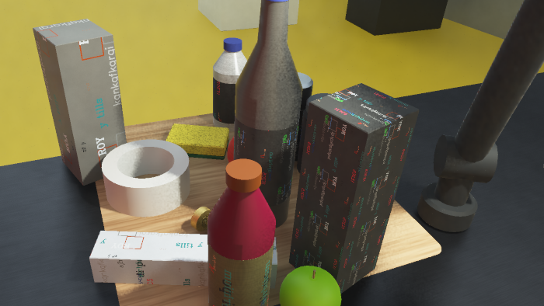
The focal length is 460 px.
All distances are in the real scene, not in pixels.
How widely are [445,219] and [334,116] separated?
280 millimetres

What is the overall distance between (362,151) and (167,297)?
0.869 ft

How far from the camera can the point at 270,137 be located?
20.14 inches

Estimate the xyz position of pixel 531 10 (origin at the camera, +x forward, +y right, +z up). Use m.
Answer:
(0.417, 0.231, 0.127)

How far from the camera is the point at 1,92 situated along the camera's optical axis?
7.541ft

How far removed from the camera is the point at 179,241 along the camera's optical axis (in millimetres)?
507

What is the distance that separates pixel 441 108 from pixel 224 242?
67.1 centimetres

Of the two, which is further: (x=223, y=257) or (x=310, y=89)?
(x=310, y=89)

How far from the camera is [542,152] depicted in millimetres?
802

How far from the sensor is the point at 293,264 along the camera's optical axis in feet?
1.77

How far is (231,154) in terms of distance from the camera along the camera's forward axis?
0.65 m

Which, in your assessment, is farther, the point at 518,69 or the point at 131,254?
the point at 131,254

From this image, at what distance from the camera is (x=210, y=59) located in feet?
9.32

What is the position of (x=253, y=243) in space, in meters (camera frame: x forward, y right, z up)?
(0.387, -0.016, -0.077)

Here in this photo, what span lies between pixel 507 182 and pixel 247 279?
499mm

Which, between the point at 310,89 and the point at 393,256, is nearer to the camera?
the point at 393,256

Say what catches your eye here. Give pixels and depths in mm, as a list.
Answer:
- bottle [226,82]: 740 mm
- box [82,93]: 574 mm

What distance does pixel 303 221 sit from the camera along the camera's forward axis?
1.628ft
